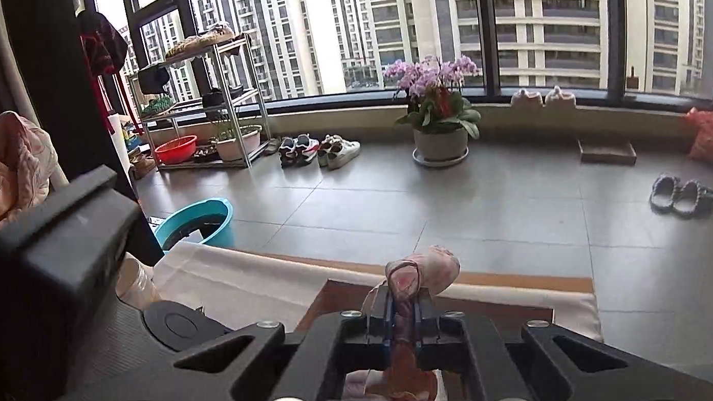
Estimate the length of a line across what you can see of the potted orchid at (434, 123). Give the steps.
Physical size ≈ 51.4 cm
Edge pixels: (429, 56), (437, 162)
Apparent size = sqrt((437 - 429)^2 + (162 - 56)^2) = 106 px
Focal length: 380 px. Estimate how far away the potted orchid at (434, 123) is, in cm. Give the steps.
Depth = focal length * physical size / apparent size = 380 * 51.4 / 106 = 184.3 cm
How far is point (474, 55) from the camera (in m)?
1.900
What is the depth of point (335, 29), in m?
2.035
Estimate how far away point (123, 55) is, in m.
1.179
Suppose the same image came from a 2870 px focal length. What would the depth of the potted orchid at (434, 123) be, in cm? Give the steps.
Depth = focal length * physical size / apparent size = 2870 * 51.4 / 106 = 1391.7 cm
